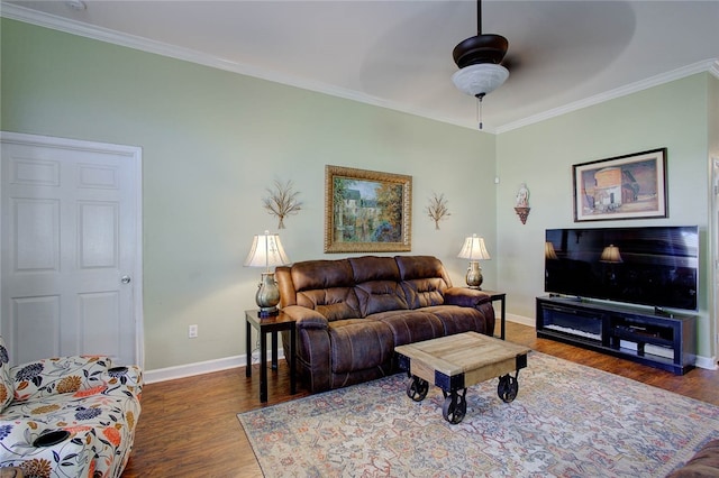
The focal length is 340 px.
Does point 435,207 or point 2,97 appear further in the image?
point 435,207

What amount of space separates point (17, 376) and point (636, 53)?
16.9 feet

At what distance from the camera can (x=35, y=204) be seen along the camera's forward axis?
268cm

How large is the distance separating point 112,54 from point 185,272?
1.94 m

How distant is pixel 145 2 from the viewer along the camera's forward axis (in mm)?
2500

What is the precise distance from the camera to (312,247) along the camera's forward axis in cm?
380

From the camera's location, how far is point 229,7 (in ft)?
8.38

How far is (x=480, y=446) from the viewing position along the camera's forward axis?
206 cm

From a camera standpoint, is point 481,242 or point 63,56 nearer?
point 63,56

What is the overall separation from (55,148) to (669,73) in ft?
18.8

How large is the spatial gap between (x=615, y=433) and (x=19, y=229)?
447cm

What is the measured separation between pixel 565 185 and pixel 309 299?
362 centimetres

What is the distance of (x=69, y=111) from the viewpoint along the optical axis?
2744 mm

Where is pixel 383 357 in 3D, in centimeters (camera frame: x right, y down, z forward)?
(21, 102, 295)

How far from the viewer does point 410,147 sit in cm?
454

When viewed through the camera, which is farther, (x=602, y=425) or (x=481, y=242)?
(x=481, y=242)

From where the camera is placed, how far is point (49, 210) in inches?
107

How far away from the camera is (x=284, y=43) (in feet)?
9.86

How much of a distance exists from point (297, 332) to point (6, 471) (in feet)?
6.01

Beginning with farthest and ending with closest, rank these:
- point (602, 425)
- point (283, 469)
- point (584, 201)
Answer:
point (584, 201) → point (602, 425) → point (283, 469)

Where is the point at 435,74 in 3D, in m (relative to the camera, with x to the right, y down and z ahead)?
(0.79, -1.71, 3.56)

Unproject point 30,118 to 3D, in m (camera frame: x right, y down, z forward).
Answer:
(-2.52, -0.93, 2.62)

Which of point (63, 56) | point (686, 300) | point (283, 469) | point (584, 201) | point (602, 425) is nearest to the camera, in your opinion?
point (283, 469)
